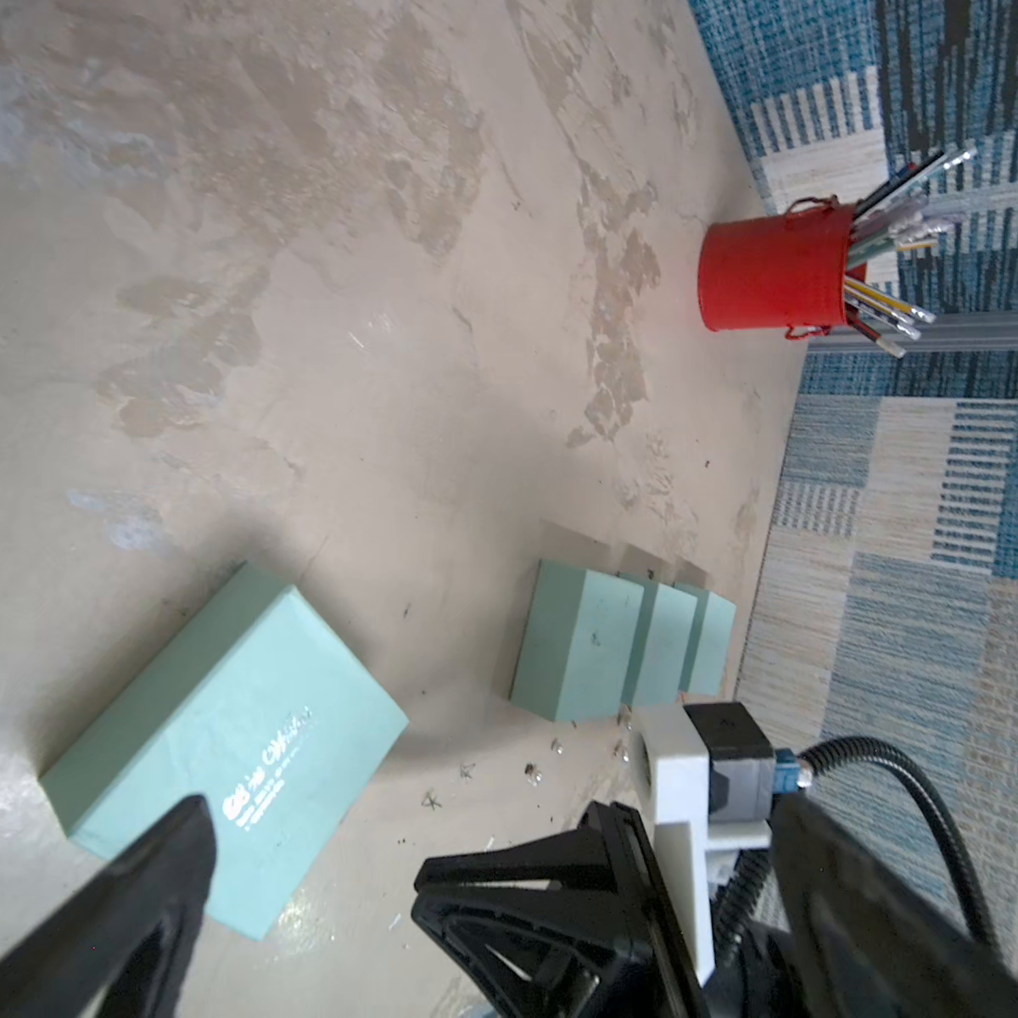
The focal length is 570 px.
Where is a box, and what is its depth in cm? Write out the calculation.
Position in the image: (254, 718)
Opposite edges: (140, 673), (324, 845)
Size in the image = √((324 − 140)² + (845 − 673)²) = 252 px
Real size ≈ 8.9 cm
Distance = focal length × real size / size in the image = 570 × 8.9 / 252 = 20.1 cm
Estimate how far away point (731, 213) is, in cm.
54.5
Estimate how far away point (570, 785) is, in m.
0.442
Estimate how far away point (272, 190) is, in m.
0.211
